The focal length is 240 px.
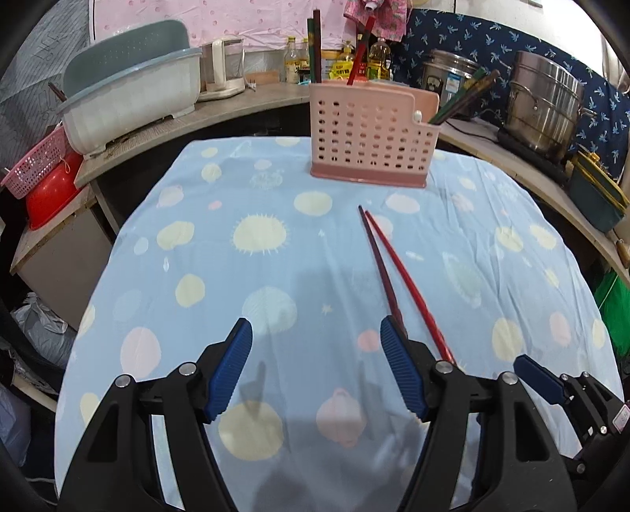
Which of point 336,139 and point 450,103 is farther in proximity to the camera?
point 336,139

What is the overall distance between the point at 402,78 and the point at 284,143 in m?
1.109

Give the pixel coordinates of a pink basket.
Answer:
(36, 166)

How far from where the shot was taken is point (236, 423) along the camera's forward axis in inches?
5.26

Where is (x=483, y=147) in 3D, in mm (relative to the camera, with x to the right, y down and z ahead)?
(454, -292, 488)

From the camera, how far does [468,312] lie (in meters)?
0.199

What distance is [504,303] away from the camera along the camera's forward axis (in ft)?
0.659

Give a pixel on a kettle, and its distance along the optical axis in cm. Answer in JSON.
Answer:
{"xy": [226, 67], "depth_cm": 58.8}

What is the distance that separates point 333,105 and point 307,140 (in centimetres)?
17.1

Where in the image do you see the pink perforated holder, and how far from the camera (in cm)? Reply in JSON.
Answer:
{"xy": [370, 134], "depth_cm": 29.4}

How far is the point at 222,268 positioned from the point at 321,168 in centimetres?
21.6

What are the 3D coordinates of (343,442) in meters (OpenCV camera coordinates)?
(0.020, 0.127, 0.128)

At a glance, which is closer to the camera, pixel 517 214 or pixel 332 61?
pixel 517 214

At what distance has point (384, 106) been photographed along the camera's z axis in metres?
0.260

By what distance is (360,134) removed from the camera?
29.8 cm

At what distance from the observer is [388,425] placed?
0.444 feet

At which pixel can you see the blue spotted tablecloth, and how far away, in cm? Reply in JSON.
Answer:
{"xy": [236, 276], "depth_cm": 22.7}

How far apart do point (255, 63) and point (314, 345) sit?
105.9cm

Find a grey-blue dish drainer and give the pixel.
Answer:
(130, 99)

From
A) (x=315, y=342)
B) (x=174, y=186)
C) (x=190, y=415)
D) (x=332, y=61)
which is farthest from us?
(x=332, y=61)

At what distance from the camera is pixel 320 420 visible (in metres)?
0.140

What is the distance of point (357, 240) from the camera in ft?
0.864
